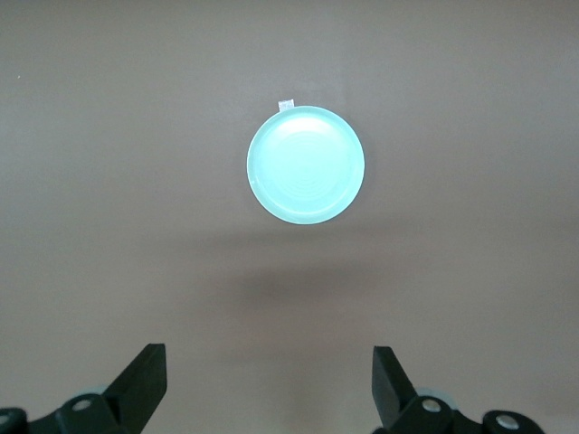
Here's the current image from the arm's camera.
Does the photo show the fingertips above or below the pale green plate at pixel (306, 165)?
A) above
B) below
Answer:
B
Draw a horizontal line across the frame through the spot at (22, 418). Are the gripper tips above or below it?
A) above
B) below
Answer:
A
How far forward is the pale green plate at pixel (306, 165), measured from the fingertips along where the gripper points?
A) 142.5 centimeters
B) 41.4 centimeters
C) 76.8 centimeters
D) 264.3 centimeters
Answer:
B
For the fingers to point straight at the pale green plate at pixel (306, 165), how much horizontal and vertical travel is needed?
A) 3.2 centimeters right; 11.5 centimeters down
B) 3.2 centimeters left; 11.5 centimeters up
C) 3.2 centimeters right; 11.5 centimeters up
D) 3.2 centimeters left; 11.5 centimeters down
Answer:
C
